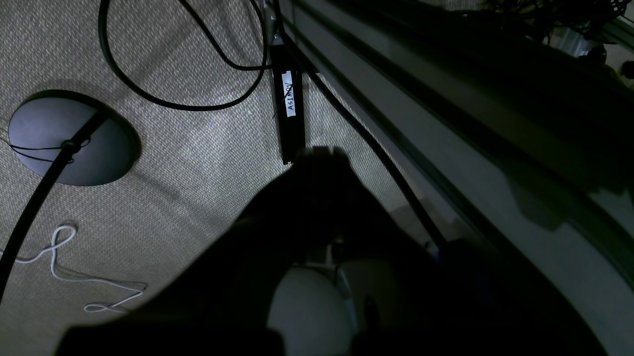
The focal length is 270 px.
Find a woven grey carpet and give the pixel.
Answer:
(199, 163)

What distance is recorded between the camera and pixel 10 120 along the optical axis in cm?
33.1

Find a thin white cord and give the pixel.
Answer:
[53,265]

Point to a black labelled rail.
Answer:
[290, 113]
